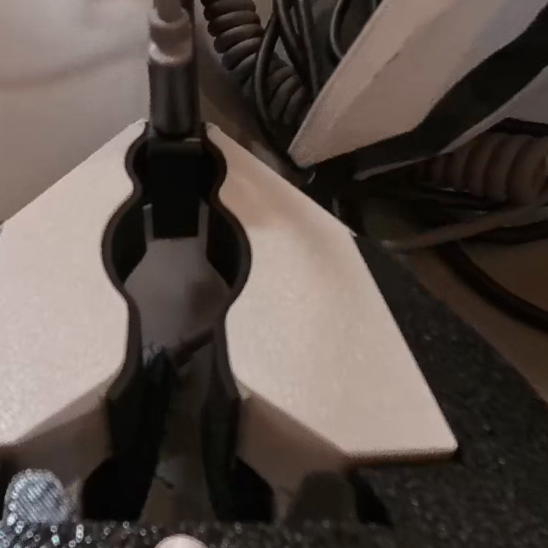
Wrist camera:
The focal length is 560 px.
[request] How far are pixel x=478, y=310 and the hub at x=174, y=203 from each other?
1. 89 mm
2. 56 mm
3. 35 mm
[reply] 1.
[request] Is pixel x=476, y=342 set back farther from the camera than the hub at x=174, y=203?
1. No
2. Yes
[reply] 1.
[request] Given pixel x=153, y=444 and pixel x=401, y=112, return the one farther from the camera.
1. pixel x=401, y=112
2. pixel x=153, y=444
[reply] 2.
